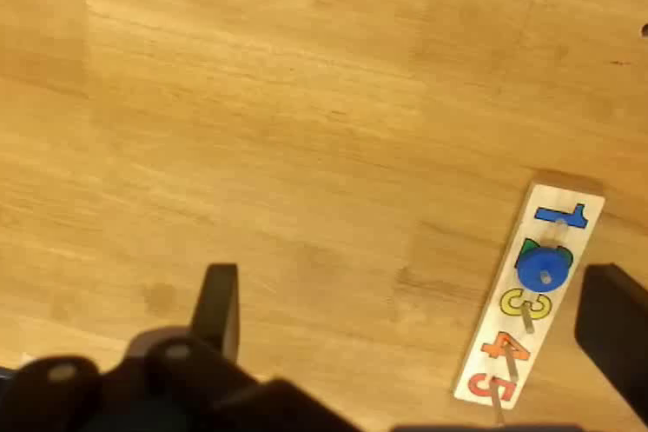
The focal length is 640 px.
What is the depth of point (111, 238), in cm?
56.1
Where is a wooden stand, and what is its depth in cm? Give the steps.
Location: (496, 321)
Edge pixels: (492, 283), (557, 308)
Size in the image = √((557 − 492)² + (308 − 283)²) = 70 px
Actual size ≈ 5.7 cm
Distance = focal length × actual size / size in the image = 640 × 5.7 / 70 = 52.1 cm
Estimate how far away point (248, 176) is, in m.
0.515
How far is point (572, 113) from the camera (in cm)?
45.6
